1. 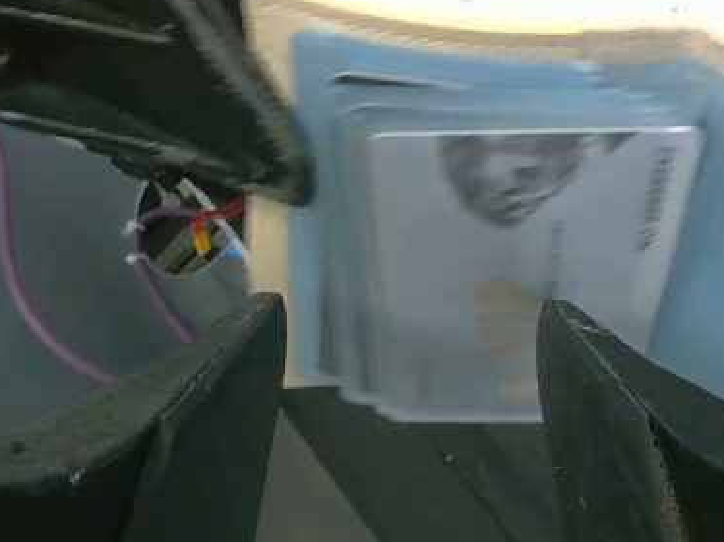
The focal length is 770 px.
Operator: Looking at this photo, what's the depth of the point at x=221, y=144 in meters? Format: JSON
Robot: {"estimate_m": 0.145}
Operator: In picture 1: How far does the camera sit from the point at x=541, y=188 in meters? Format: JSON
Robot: {"estimate_m": 0.131}
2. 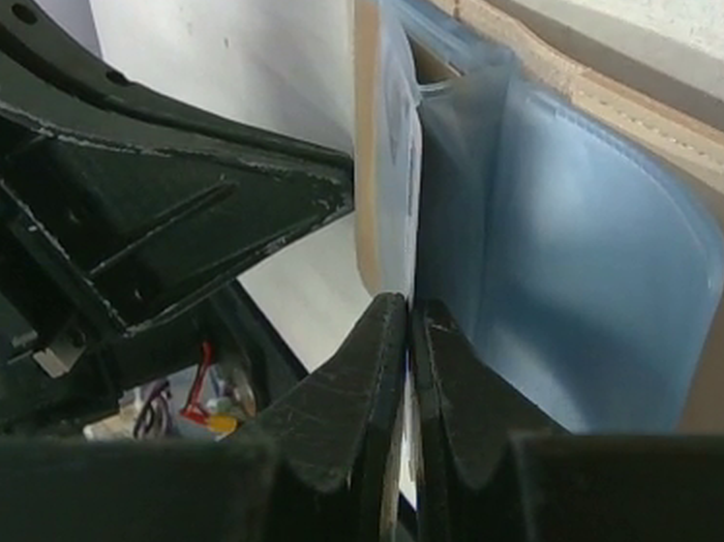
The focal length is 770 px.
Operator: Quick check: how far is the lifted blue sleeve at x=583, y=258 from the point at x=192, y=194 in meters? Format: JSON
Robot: {"estimate_m": 0.126}
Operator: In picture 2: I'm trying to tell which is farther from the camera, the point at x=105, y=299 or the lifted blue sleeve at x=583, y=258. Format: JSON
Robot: {"estimate": "point at x=105, y=299"}
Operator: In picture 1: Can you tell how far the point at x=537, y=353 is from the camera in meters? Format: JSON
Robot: {"estimate_m": 0.147}
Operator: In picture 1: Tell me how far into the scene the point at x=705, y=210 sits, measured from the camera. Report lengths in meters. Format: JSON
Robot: {"estimate_m": 0.140}
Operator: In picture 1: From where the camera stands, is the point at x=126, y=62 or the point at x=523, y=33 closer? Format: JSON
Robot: {"estimate": "point at x=523, y=33"}
